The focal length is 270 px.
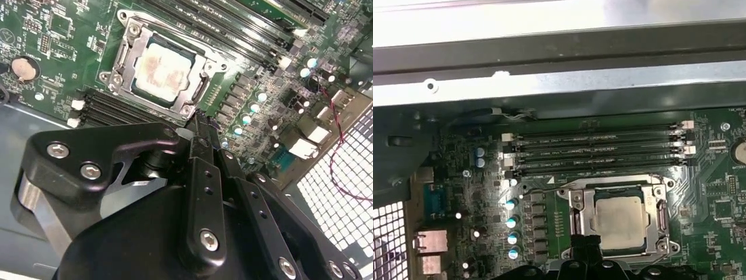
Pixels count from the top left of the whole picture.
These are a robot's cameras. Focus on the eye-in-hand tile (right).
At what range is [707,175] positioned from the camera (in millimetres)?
228

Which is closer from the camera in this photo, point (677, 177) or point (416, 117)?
point (416, 117)

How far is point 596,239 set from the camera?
147 mm

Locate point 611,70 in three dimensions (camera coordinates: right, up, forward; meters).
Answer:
(0.017, 0.022, 0.085)

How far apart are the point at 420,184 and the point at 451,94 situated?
0.162m

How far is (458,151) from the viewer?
0.237 meters

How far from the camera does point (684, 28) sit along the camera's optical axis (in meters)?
0.084

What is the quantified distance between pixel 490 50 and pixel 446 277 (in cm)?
20.5

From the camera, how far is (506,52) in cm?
8.6

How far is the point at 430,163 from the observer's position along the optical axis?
223 millimetres

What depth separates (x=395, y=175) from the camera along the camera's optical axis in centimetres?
16.8

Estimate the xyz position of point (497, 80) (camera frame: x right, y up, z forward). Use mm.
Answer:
(-20, 19, 86)

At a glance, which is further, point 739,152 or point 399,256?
point 739,152

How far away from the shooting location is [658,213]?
22.2 centimetres

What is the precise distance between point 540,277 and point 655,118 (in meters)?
0.168

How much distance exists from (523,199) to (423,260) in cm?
8.8

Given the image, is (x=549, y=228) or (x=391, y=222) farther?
(x=549, y=228)
